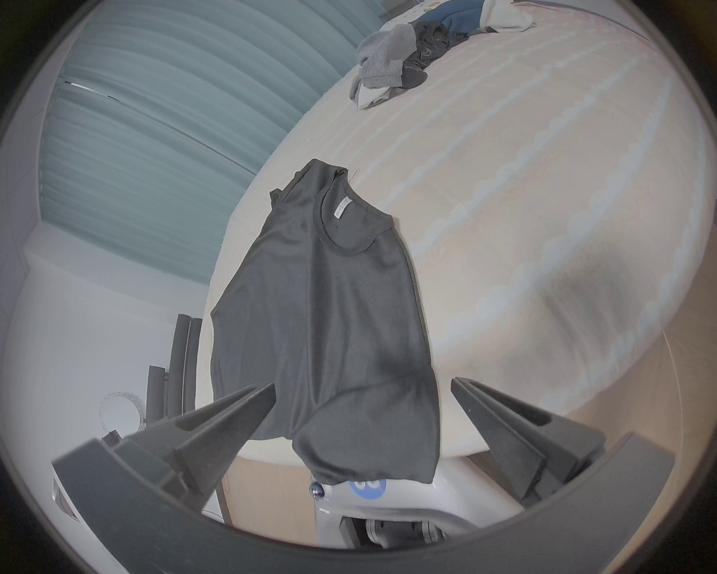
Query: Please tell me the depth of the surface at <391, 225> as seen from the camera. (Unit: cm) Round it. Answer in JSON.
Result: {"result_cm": 18}
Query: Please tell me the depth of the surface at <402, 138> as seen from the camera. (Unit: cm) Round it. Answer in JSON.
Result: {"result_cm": 22}
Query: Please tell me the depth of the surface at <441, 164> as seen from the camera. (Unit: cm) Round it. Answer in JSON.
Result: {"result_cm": 17}
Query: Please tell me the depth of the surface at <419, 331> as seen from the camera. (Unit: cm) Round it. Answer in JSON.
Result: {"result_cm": 14}
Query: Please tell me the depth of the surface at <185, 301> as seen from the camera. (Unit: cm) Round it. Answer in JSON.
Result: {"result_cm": 183}
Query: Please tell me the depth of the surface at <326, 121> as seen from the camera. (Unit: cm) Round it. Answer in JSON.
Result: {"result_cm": 49}
